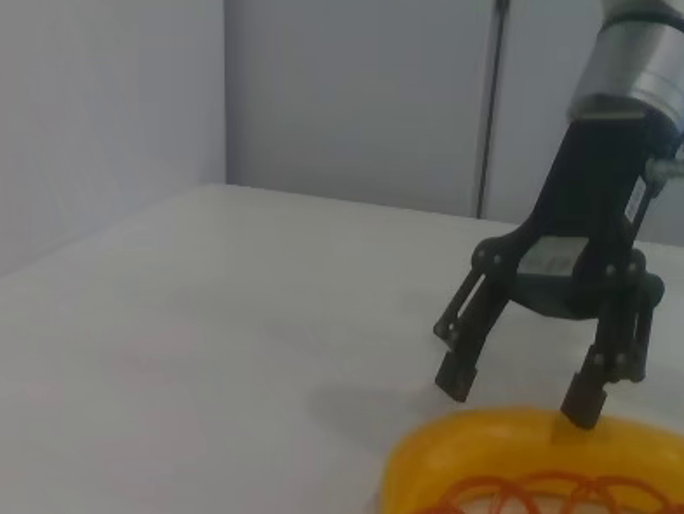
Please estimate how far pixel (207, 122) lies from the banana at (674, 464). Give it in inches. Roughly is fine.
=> Approximately 23 inches
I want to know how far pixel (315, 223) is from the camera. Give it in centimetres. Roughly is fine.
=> Approximately 84 centimetres
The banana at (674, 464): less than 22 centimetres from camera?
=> No
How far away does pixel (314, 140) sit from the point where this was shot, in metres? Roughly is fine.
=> Approximately 0.95 metres
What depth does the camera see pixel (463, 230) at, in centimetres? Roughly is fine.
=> Approximately 84 centimetres
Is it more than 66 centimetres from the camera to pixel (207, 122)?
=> Yes
